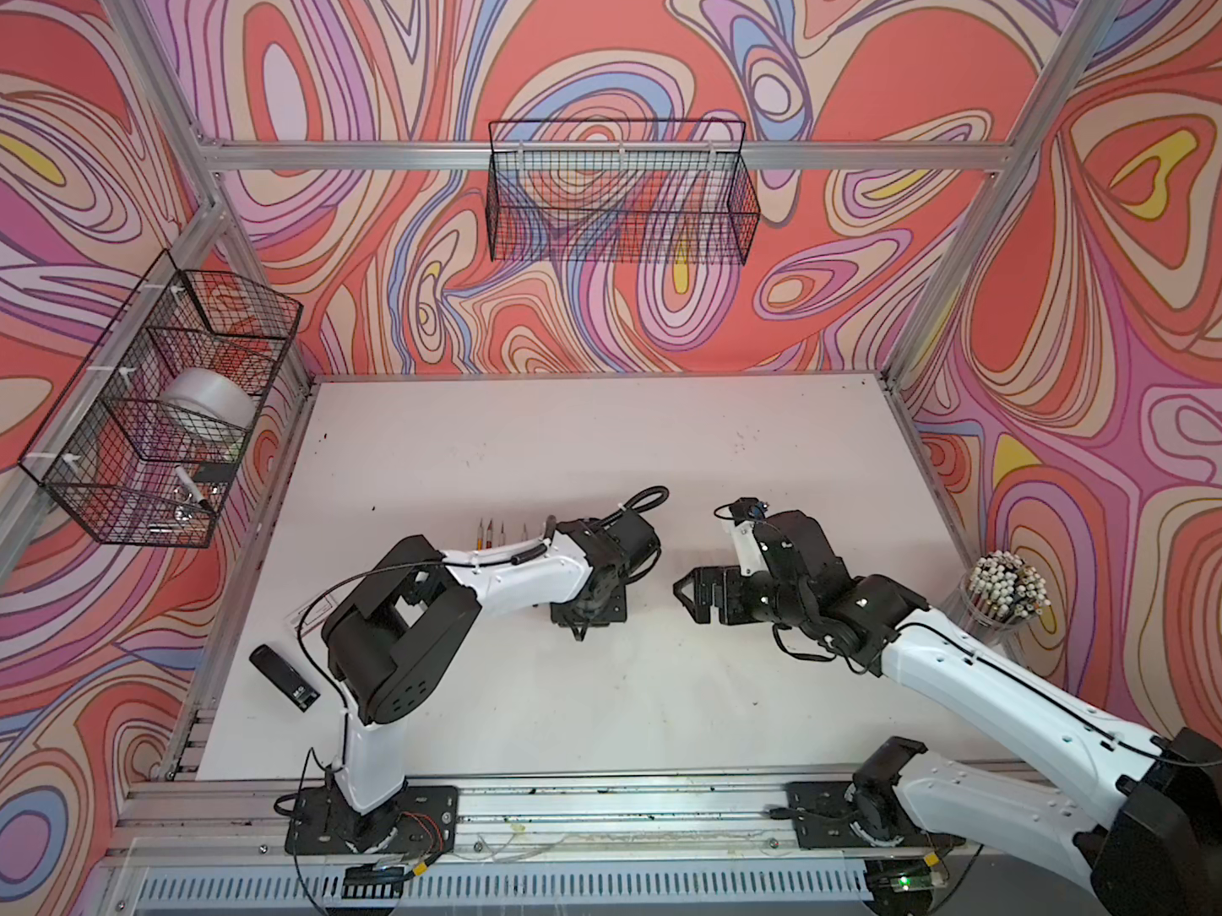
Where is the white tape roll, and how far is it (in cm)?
(211, 404), 73.9 cm
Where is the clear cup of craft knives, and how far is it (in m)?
(1002, 589), 0.743 m
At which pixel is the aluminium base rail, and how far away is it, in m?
(524, 848), 0.739 m
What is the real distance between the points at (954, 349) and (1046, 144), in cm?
33.3
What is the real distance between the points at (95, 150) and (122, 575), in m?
0.514
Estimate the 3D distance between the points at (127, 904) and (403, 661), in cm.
56.0
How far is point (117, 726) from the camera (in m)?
0.762
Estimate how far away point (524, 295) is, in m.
1.128
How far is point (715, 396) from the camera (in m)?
1.192
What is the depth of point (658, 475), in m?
1.090
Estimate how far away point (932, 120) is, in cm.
90.6
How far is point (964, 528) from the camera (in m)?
1.067
